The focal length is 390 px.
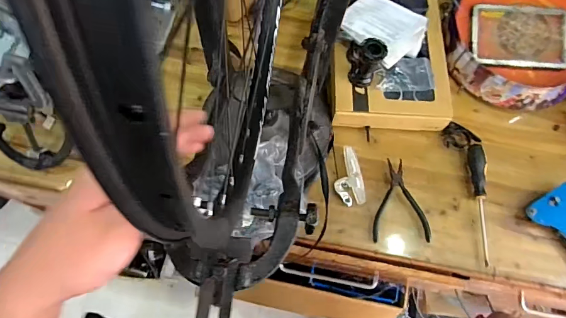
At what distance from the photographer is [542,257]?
70.5 cm

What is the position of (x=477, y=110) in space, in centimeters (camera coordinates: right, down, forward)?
(40.1, -9.9, 80.1)

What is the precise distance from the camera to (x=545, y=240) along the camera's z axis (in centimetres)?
71.0

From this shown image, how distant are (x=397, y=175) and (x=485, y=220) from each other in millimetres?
178

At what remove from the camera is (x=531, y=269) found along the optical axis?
2.284 feet

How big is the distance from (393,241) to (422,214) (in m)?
0.071

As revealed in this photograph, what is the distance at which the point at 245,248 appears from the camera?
0.328m

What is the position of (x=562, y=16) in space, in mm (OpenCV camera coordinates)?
(553, -282, 767)

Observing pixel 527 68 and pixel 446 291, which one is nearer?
pixel 527 68

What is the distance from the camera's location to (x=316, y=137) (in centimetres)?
70.4

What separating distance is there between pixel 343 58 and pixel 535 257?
50.8cm

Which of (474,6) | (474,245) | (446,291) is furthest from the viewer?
(446,291)

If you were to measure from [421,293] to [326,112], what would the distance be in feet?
2.041

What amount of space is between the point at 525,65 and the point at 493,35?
85mm

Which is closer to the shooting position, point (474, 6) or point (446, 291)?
point (474, 6)

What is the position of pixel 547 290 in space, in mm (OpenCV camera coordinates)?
(494, 245, 724)

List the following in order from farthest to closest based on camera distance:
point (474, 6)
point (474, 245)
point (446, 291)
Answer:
1. point (446, 291)
2. point (474, 6)
3. point (474, 245)

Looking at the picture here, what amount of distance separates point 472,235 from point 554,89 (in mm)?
322

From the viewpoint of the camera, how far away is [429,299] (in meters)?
1.048

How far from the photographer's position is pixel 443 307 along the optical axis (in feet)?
3.400

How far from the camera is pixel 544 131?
2.629ft

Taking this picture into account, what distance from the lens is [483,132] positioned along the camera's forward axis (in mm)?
786
